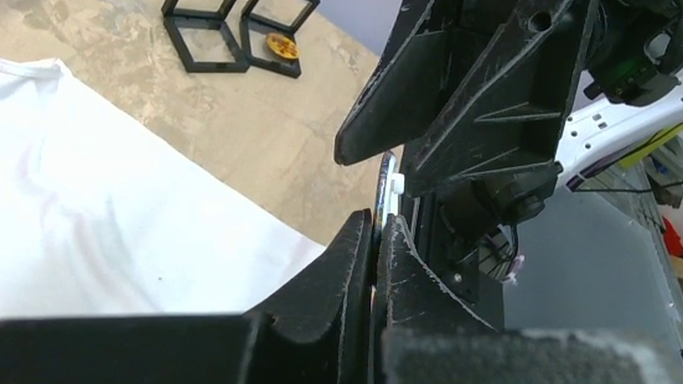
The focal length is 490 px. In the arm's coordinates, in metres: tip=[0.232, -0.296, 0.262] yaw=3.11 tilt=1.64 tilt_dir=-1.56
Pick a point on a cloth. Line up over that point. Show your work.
Cloth: at (119, 227)
Where the gripper would land: (377, 223)
Gap right in the picture ≈ -0.069 m
Gap up in the picture ≈ 0.122 m
Picture right, in the arm's axes = (cos(yaw), sin(yaw)) = (cos(3.11), sin(3.11)) = (-1.000, 0.032)
Picture up, in the arm's axes = (-sin(yaw), cos(yaw)) = (-0.032, -1.000)
Move = gap right × picture right + gap up × picture up = -0.069 × (-1.000, 0.032) + 0.122 × (-0.032, -1.000) = (0.065, -0.124) m
Goal = tip + move = (0.232, -0.296) + (0.065, -0.124) = (0.297, -0.420) m
Distance to move = √(0.065² + (-0.124)²) = 0.140 m
Lined up already (within 0.02 m)? 0.140 ≥ 0.02, so no
